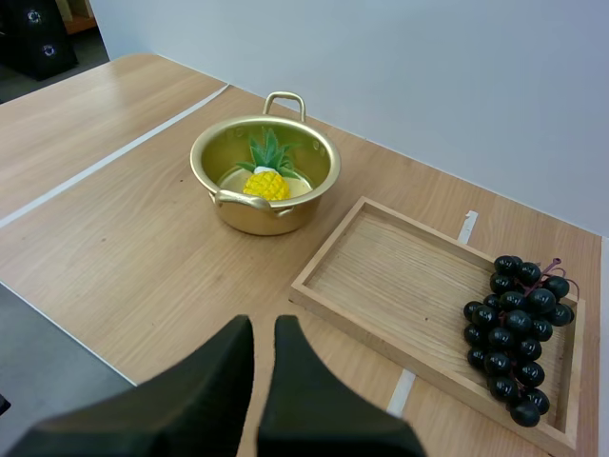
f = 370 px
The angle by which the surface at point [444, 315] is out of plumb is 89°.
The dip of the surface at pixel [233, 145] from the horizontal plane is 74°.
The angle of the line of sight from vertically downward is 42°.
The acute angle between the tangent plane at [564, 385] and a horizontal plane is 84°.
